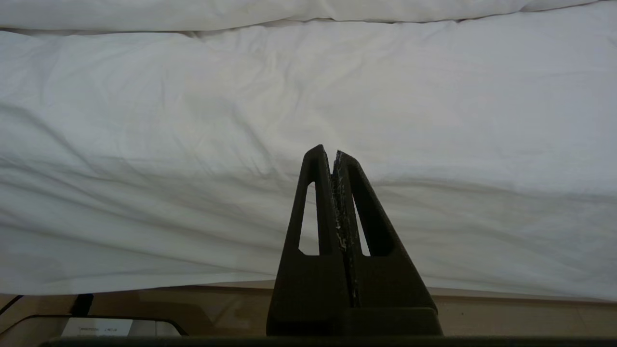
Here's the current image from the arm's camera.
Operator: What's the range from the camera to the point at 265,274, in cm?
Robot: 44.3 centimetres
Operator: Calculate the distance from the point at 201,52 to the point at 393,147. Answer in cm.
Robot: 24.7 centimetres
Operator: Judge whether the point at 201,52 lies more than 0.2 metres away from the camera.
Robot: yep
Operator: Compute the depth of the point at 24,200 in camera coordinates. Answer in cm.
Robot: 35.3 centimetres
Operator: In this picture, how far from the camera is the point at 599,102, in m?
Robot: 0.355 metres
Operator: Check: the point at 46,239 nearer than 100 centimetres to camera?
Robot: yep
